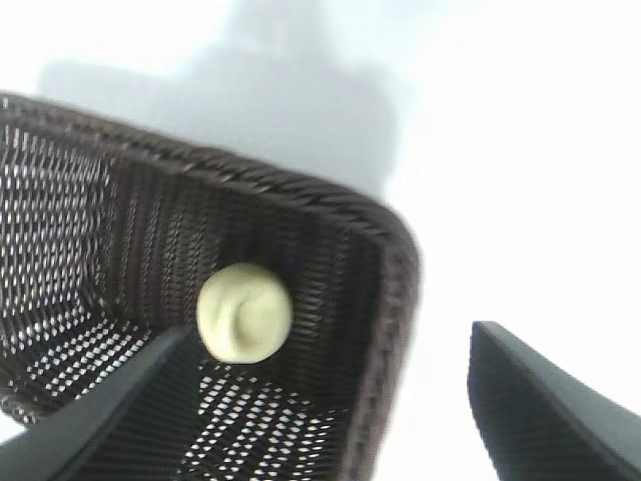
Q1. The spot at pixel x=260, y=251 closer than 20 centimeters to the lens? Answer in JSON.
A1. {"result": false}

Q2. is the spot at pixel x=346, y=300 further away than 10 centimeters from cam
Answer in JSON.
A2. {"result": true}

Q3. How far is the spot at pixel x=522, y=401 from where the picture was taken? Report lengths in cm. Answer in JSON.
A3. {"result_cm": 9.3}

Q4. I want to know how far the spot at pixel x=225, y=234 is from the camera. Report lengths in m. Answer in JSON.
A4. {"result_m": 0.319}

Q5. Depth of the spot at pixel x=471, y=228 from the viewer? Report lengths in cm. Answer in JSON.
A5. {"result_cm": 28.0}

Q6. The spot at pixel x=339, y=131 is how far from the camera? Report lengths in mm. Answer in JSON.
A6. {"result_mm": 295}

